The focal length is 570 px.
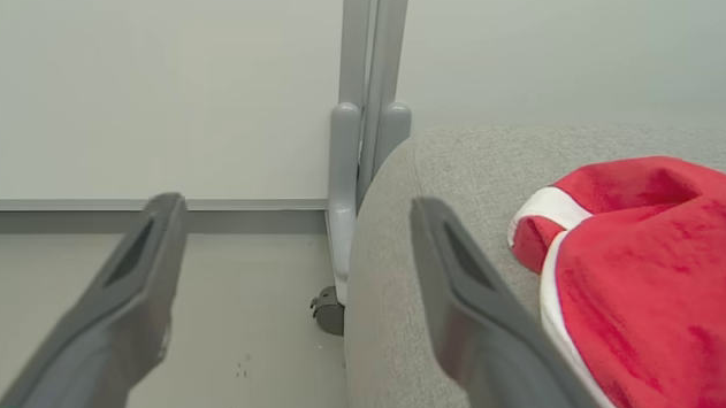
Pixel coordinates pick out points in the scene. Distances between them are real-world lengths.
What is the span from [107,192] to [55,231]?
0.441 feet

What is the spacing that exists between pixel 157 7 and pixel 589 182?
1.736ft

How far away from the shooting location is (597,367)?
9.50 inches

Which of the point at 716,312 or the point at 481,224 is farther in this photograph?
the point at 481,224

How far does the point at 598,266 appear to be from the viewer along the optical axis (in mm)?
275

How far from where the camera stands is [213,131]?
75.3 cm

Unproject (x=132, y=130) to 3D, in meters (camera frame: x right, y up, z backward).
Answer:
(-0.316, 0.101, -0.736)

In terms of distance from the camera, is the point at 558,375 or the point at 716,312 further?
the point at 716,312

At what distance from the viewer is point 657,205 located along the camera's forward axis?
326 mm

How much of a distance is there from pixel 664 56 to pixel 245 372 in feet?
2.164

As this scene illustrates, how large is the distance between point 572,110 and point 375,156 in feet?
0.882

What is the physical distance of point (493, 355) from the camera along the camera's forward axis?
0.263 feet

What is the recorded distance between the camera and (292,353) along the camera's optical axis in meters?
0.696

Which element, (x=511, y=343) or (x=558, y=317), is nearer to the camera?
(x=511, y=343)

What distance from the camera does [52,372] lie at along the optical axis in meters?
0.068

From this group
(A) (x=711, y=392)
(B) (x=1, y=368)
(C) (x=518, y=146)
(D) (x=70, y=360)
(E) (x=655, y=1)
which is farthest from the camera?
(E) (x=655, y=1)

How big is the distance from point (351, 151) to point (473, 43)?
21.0 centimetres

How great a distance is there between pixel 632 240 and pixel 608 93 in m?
0.574

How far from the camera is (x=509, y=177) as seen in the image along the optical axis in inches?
16.20

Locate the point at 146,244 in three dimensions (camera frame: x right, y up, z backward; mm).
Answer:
(-37, -7, -92)

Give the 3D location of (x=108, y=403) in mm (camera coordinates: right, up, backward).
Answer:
(-34, -27, -72)

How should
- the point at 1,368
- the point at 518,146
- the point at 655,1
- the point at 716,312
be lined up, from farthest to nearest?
the point at 655,1
the point at 1,368
the point at 518,146
the point at 716,312

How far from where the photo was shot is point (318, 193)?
2.738 feet
